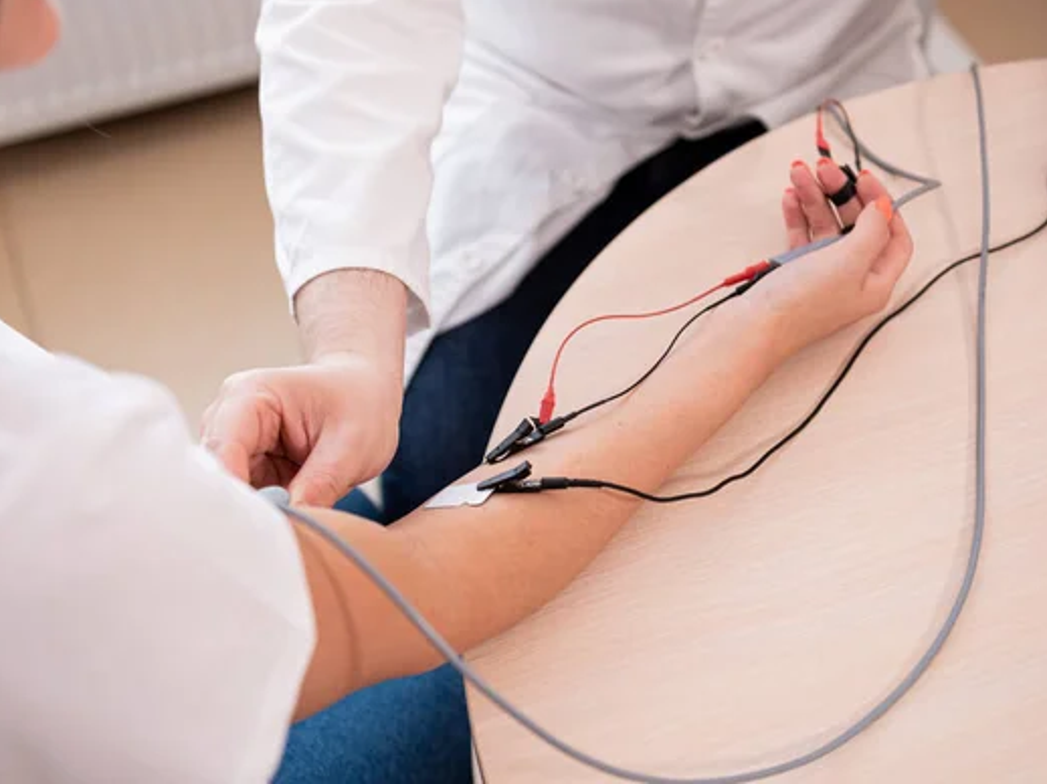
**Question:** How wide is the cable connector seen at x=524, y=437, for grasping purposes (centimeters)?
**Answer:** approx. 1.0 centimeters

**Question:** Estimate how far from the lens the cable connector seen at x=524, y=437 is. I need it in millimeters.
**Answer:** approx. 854 millimeters

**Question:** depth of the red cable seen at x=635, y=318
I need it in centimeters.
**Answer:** approx. 91.0 centimeters

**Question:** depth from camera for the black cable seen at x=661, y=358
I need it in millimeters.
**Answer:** approx. 891 millimeters

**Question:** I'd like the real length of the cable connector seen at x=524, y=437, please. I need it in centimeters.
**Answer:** approx. 4.6 centimeters

